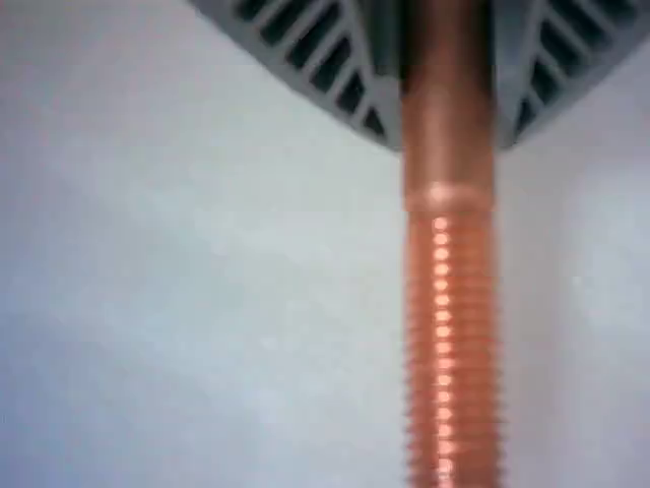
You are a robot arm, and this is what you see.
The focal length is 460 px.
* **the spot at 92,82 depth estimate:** 111 millimetres
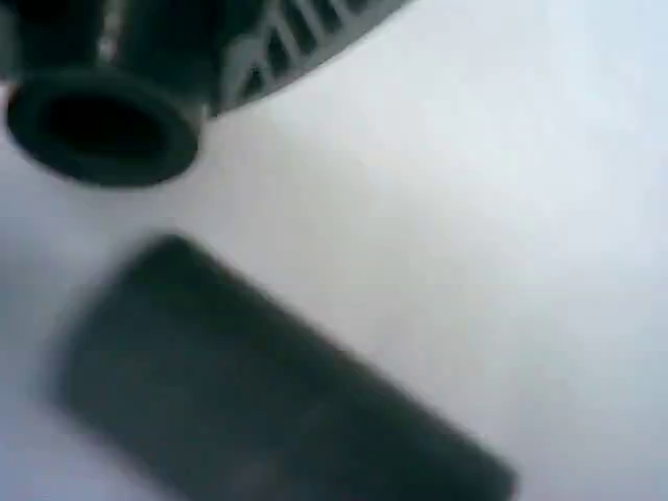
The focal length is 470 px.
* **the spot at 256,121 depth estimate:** 127 millimetres
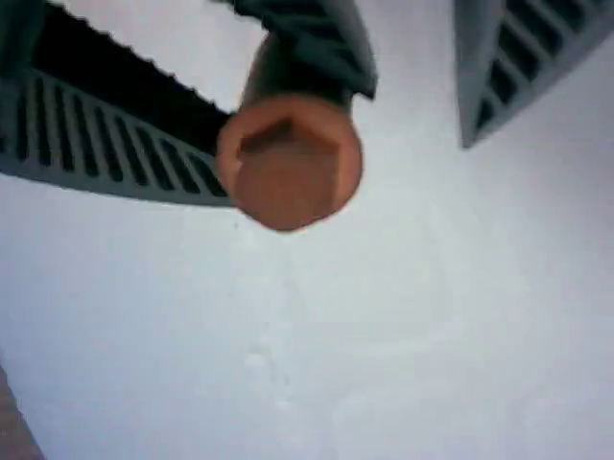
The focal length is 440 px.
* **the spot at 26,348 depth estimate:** 227 millimetres
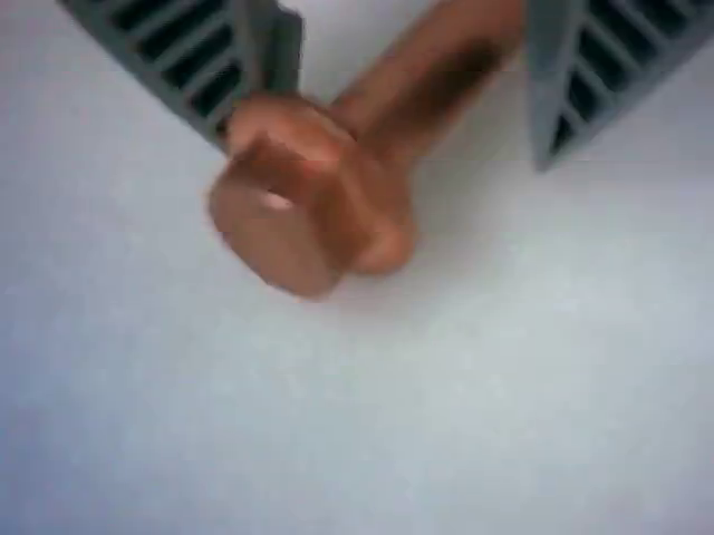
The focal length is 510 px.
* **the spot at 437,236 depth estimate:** 120 millimetres
